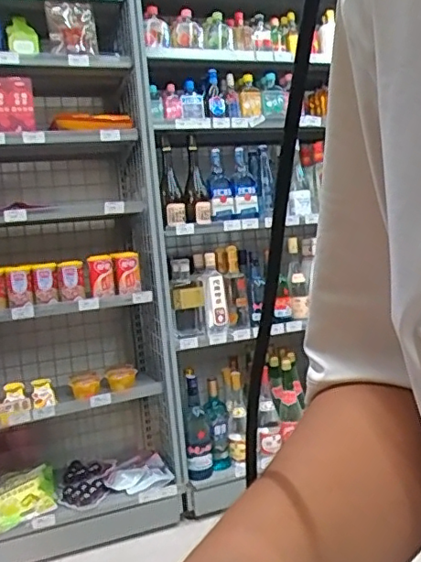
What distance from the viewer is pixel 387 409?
0.926 ft

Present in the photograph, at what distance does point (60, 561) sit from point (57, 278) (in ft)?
2.370

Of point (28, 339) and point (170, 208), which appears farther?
point (28, 339)

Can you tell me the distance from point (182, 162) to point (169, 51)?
0.327m

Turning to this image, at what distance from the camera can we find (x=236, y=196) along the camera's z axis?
1.642 metres

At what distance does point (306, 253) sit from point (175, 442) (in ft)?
2.362

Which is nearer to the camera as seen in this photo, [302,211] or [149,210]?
[149,210]

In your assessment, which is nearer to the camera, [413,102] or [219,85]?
[413,102]

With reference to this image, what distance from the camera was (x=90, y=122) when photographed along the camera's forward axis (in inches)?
57.76

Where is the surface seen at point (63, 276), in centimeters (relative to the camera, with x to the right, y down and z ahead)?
(-39.6, -1.2, 148.8)

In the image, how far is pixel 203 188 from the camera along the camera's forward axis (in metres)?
1.631

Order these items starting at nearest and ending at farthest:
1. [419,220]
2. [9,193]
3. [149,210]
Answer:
[419,220], [149,210], [9,193]

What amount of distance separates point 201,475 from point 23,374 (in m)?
0.648

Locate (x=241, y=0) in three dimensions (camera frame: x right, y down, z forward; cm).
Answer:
(9.7, -88.7, 168.9)

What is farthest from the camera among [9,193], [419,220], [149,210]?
[9,193]

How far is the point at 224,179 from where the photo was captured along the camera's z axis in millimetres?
1644

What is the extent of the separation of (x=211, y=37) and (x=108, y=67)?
13.05 inches

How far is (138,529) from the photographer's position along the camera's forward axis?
58.76 inches

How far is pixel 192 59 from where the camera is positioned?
1.617m

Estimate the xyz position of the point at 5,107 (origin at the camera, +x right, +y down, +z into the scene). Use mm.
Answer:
(-540, -459, 1439)

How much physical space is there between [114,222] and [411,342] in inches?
65.04

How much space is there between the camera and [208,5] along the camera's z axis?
1.642 meters

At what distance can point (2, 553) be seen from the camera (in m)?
1.414
